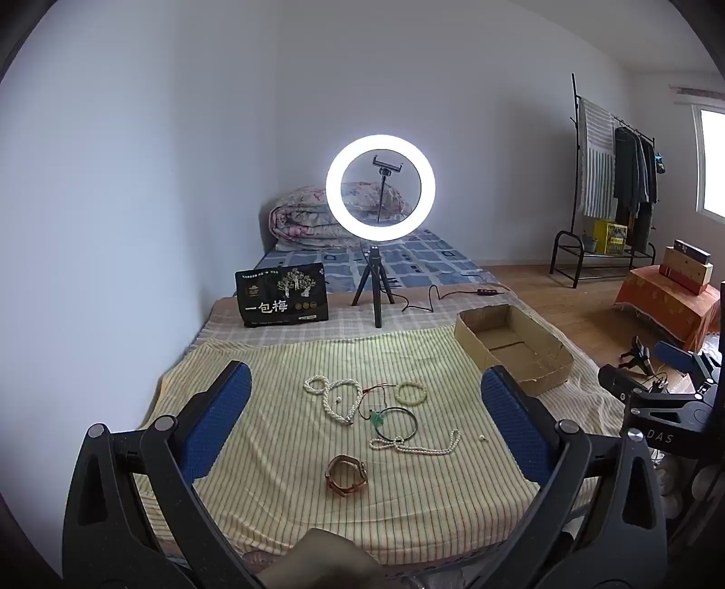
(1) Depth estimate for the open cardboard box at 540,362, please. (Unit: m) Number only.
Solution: 0.507
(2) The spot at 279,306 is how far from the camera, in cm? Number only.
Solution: 69.6
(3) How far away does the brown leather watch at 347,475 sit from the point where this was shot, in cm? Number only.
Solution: 32.3
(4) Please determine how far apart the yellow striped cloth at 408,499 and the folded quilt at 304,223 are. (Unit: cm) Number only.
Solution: 129.2
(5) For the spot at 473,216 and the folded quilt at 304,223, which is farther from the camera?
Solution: spot at 473,216
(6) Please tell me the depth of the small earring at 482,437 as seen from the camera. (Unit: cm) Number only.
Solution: 36.3
